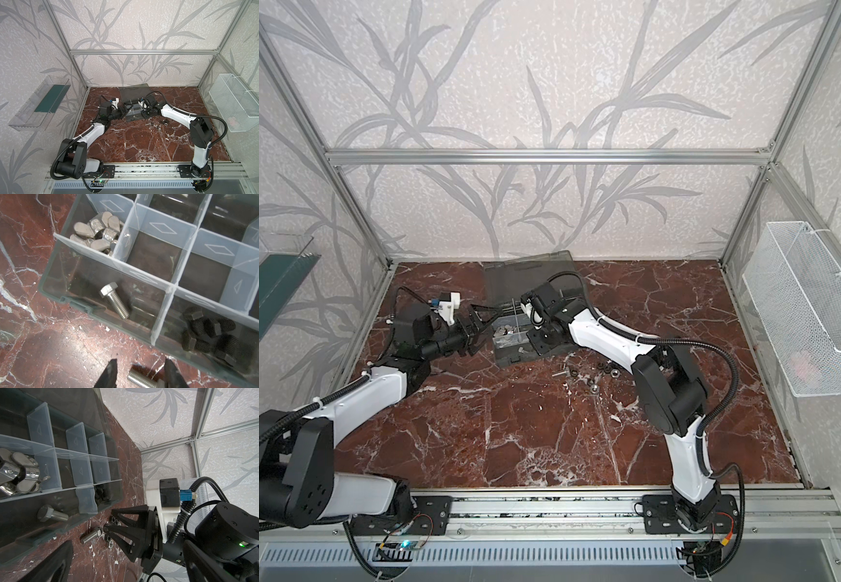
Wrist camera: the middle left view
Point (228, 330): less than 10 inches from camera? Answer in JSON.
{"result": true}
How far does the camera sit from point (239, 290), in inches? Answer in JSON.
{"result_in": 5.3}
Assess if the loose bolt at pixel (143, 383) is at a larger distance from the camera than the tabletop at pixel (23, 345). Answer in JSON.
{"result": false}
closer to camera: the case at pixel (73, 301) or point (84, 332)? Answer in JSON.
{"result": "case at pixel (73, 301)"}
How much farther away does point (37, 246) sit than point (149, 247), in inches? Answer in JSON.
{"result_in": 1.2}
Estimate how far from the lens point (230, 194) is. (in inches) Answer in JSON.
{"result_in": 5.7}
